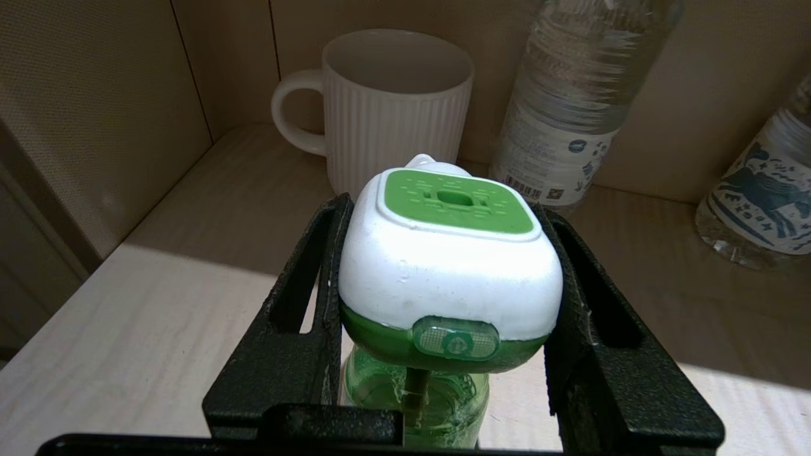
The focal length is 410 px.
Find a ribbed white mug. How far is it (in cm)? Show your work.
Pixel: (393, 80)
Edge pixels: (288, 140), (473, 70)
Size in pixels = √((473 - 288)² + (140 - 70)²) = 198 px
True size ≈ 14.1 cm
Distance = focal length · true size / size in pixels = 410 · 14.1 / 198 = 29.2 cm
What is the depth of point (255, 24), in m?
0.323
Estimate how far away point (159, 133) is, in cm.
28.1
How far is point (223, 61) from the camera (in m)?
0.334
